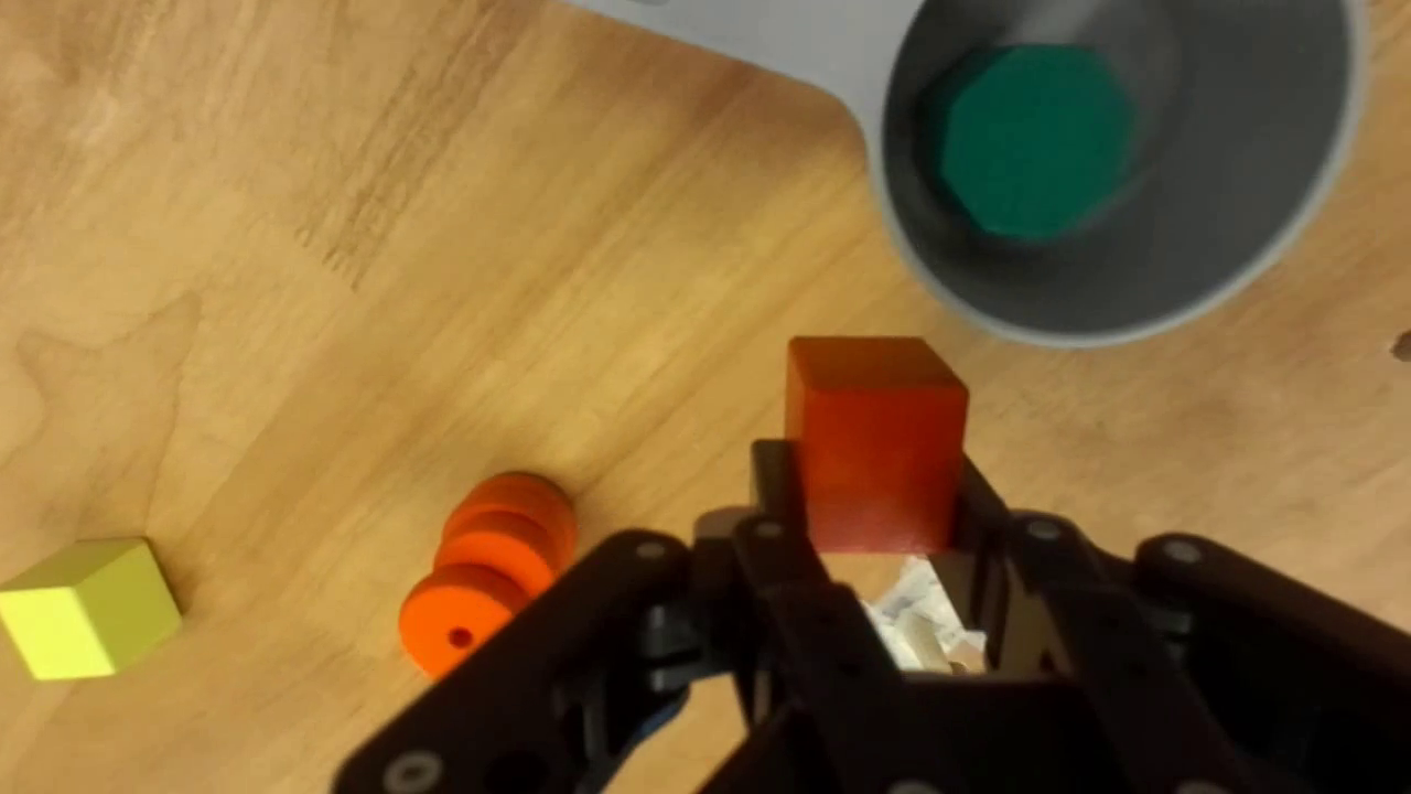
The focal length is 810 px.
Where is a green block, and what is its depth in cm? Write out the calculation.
Pixel: (1037, 145)
Endpoints: (1024, 240), (1042, 45)
Size in pixels = √((1042 - 1024)² + (240 - 45)²) = 196 px
True size ≈ 3.9 cm
Distance from the camera = focal length · true size / size in pixels = 810 · 3.9 / 196 = 16.1 cm
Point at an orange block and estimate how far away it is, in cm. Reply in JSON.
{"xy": [882, 451], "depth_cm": 14.2}
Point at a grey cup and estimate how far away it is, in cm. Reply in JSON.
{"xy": [1086, 333], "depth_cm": 16.6}
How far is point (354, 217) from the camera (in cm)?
22.3
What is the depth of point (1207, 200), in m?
0.178
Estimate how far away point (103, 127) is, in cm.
21.7
